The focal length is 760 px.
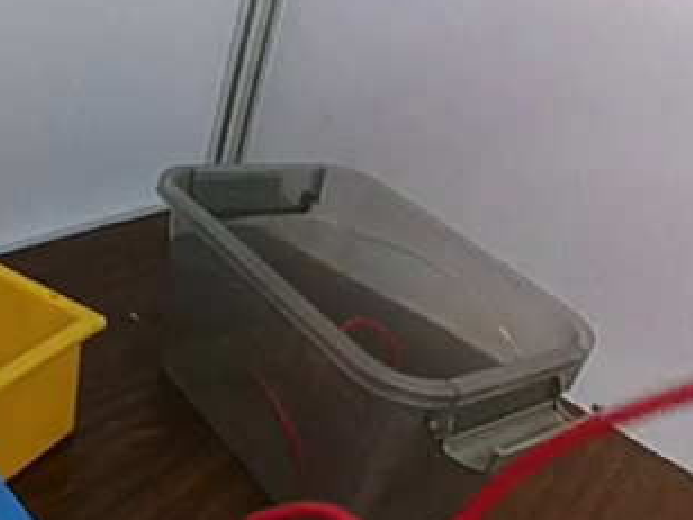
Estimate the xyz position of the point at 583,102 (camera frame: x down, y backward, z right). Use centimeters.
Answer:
(-13.3, -60.6, 19.8)

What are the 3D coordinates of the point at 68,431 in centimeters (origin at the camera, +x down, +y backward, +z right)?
(9.6, -40.3, -15.8)

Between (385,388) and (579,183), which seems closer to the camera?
(385,388)

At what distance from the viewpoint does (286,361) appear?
14.39 inches

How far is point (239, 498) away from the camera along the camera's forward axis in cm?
40.1

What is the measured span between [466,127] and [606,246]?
0.531 ft

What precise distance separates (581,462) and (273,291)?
303 millimetres

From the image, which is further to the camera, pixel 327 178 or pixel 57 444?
pixel 327 178

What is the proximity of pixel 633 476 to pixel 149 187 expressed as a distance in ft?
1.728

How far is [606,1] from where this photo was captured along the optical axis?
1.887ft

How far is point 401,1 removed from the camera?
26.58 inches

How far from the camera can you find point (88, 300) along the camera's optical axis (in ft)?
1.776

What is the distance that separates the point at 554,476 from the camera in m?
0.503

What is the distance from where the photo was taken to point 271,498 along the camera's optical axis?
0.408 metres

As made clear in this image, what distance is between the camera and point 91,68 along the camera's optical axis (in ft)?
2.010

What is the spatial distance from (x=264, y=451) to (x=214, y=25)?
0.471 metres

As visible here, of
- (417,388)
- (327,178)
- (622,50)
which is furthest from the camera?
(622,50)

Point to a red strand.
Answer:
(361, 336)
